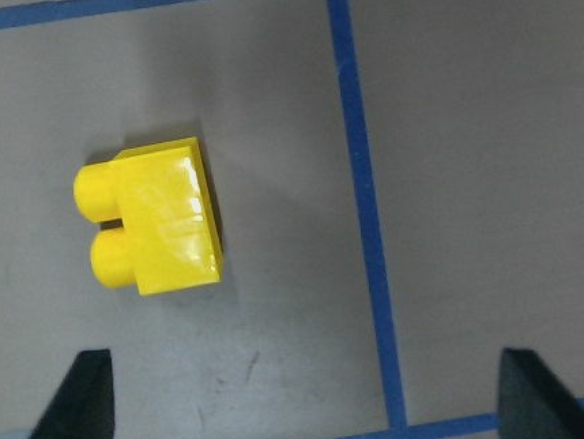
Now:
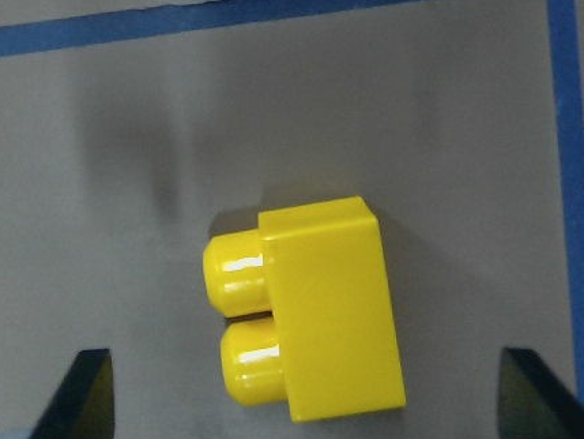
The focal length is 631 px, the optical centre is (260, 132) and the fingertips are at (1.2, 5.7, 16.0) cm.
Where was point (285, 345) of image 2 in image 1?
[132, 242]
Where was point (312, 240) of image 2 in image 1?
[149, 167]
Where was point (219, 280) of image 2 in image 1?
[86, 198]
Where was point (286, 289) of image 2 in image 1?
[131, 202]
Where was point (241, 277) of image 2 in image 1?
[102, 195]
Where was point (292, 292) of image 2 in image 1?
[135, 204]
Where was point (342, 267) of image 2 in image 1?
[170, 185]
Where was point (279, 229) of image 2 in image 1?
[127, 160]
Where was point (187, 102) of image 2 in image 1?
[63, 71]
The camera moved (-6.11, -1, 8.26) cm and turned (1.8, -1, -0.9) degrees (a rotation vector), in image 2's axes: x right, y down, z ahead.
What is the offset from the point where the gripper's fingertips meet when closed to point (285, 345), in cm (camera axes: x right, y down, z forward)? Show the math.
Same point in image 1: (132, 242)
Lens distortion: small
With the camera's turn undone = (132, 242) rotated by (-1.8, 1, 0.9) degrees = (141, 260)
Disparity in x = 141 - 285 = -144 px
Pixels from centre = 141 - 260 = -119 px
Depth = (focal length * move right - pixels from centre * move ahead) / disparity = (631 * (-6.11) - (-119) * 8.26) / (-144) = (-3855.41 - (-982.94)) / (-144) = -2872.47 / (-144) = 19.9 cm
Right of the camera = (x - centre x) * depth / focal length = (285 - 260) * 19.9 / 631 = 0.8 cm
Down from the camera = (y - centre y) * depth / focal length = (345 - 132) * 19.9 / 631 = 6.7 cm
From the fingertips = (right, down, depth) - fingertips = (0.8, 6.7, 19.9) - (1.2, 5.7, 16.0) = (-0.4, 1.0, 3.9) cm
Between the fingers? no
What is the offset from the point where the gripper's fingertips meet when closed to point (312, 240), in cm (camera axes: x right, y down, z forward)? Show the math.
Same point in image 1: (149, 167)
Lens distortion: small
With the camera's turn undone = (149, 167) rotated by (-1.8, 1, 0.9) degrees = (159, 185)
Disparity in x = 159 - 312 = -153 px
Pixels from centre = 159 - 260 = -101 px
Depth = (focal length * move right - pixels from centre * move ahead) / disparity = (631 * (-6.11) - (-101) * 8.26) / (-153) = (-3855.41 - (-834.26)) / (-153) = -3021.15 / (-153) = 19.7 cm
Right of the camera = (x - centre x) * depth / focal length = (312 - 260) * 19.7 / 631 = 1.6 cm
Down from the camera = (y - centre y) * depth / focal length = (240 - 132) * 19.7 / 631 = 3.4 cm
From the fingertips = (right, down, depth) - fingertips = (1.6, 3.4, 19.7) - (1.2, 5.7, 16.0) = (0.4, -2.3, 3.7) cm
Between the fingers? no
